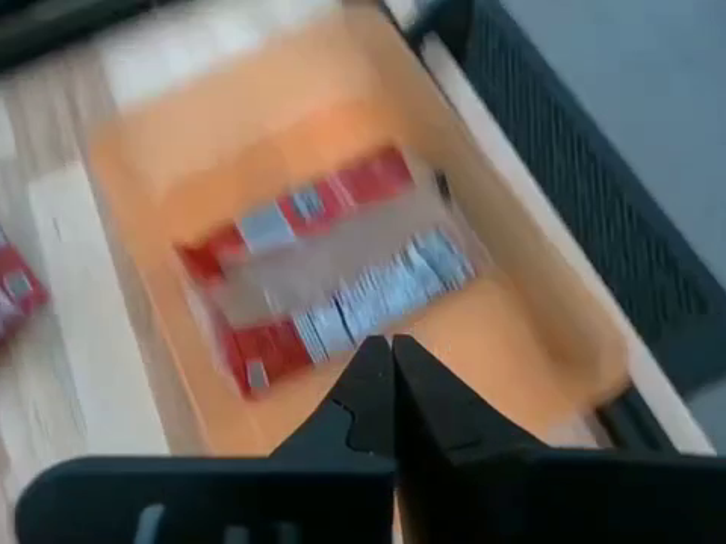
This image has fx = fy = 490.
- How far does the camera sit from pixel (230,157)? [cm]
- Around 33.5 centimeters.
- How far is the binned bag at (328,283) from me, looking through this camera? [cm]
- That's 29.4 centimeters.
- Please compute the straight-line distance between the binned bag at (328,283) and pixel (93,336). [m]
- 0.160 meters
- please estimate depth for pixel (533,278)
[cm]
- It's about 28.2 centimeters away.
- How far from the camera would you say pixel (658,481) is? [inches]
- Looks like 1.4 inches.
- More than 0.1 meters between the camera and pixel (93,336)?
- Yes
